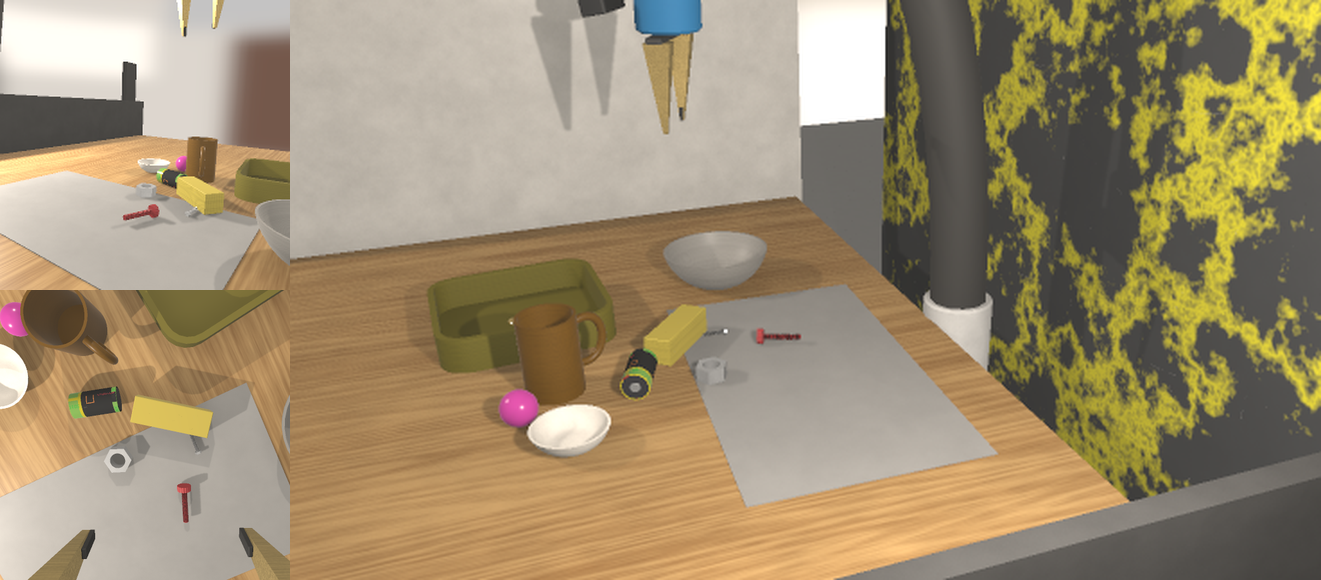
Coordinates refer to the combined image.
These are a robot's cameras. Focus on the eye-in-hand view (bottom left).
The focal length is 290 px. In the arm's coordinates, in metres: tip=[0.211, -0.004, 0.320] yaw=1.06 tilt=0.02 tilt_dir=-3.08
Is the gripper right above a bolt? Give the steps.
Bolt: pixel (195, 445)
Where the gripper would land: (168, 428)
Error right in the picture: about 0.037 m
Error up in the picture: about -0.024 m
Picture right, in the arm's axes = (cos(yaw), sin(yaw)) = (cos(1.06), sin(1.06)) = (0.489, 0.872)
Picture up, in the arm's axes = (-sin(yaw), cos(yaw)) = (-0.872, 0.489)
Move = error right * picture right + error up * picture up = 0.037 * (0.489, 0.872) + (-0.024) * (-0.872, 0.489) = (0.039, 0.021) m
Target = tip + move = (0.211, -0.004) + (0.039, 0.021) = (0.250, 0.017) m
Distance to move = sqrt(0.039^2 + 0.021^2) = 0.044 m
Lined up (within 0.02 m)? 0.044 >= 0.02, so no
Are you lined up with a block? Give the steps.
Block: pixel (171, 416)
Where the gripper would land: (168, 428)
Error right in the picture: about 0.004 m
Error up in the picture: about 0.021 m
Picture right, in the arm's axes = (cos(yaw), sin(yaw)) = (cos(1.06), sin(1.06)) = (0.489, 0.872)
Picture up, in the arm's axes = (-sin(yaw), cos(yaw)) = (-0.872, 0.489)
Move = error right * picture right + error up * picture up = 0.004 * (0.489, 0.872) + 0.021 * (-0.872, 0.489) = (-0.016, 0.014) m
Target = tip + move = (0.211, -0.004) + (-0.016, 0.014) = (0.195, 0.010) m
Distance to move = sqrt((-0.016)^2 + 0.014^2) = 0.021 m
Lined up (within 0.02 m)? 0.021 >= 0.02, so no
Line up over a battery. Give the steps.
Battery: pixel (94, 402)
Where the gripper would land: (168, 428)
Error right in the picture: about -0.090 m
Error up in the picture: about 0.039 m
Picture right, in the arm's axes = (cos(yaw), sin(yaw)) = (cos(1.06), sin(1.06)) = (0.489, 0.872)
Picture up, in the arm's axes = (-sin(yaw), cos(yaw)) = (-0.872, 0.489)
Move = error right * picture right + error up * picture up = -0.090 * (0.489, 0.872) + 0.039 * (-0.872, 0.489) = (-0.078, -0.059) m
Target = tip + move = (0.211, -0.004) + (-0.078, -0.059) = (0.133, -0.063) m
Distance to move = sqrt((-0.078)^2 + (-0.059)^2) = 0.098 m
Already lined up (within 0.02 m)? 0.098 >= 0.02, so no
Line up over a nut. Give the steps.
Nut: pixel (115, 466)
Where the gripper would land: (168, 428)
Error right in the picture: about -0.073 m
Error up in the picture: about -0.050 m
Picture right, in the arm's axes = (cos(yaw), sin(yaw)) = (cos(1.06), sin(1.06)) = (0.489, 0.872)
Picture up, in the arm's axes = (-sin(yaw), cos(yaw)) = (-0.872, 0.489)
Move = error right * picture right + error up * picture up = -0.073 * (0.489, 0.872) + (-0.050) * (-0.872, 0.489) = (0.008, -0.088) m
Target = tip + move = (0.211, -0.004) + (0.008, -0.088) = (0.219, -0.092) m
Distance to move = sqrt(0.008^2 + (-0.088)^2) = 0.088 m
Already lined up (within 0.02 m)? 0.088 >= 0.02, so no
